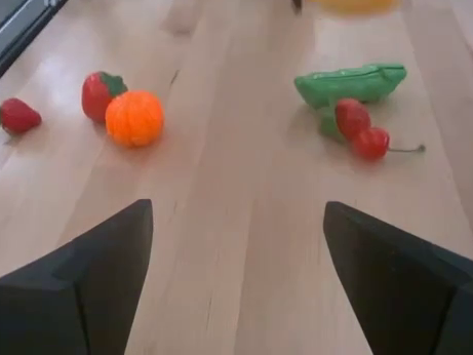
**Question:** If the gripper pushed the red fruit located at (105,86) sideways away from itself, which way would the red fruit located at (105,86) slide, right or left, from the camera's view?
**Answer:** left

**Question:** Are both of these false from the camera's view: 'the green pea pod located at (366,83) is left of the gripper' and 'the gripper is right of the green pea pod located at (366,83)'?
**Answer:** yes

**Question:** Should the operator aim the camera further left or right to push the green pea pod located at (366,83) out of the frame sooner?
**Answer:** left

